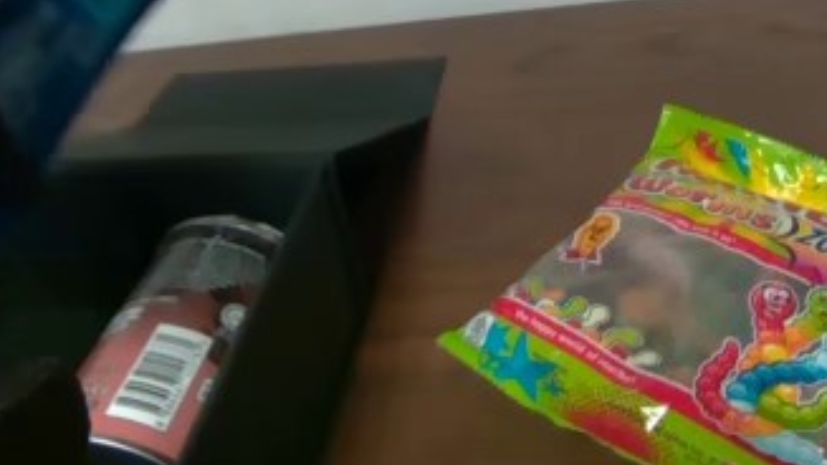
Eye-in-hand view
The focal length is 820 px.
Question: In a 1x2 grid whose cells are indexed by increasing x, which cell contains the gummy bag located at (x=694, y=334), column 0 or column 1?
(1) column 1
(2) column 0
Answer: 1

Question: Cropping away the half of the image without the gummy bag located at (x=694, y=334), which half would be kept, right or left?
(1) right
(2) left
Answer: 1

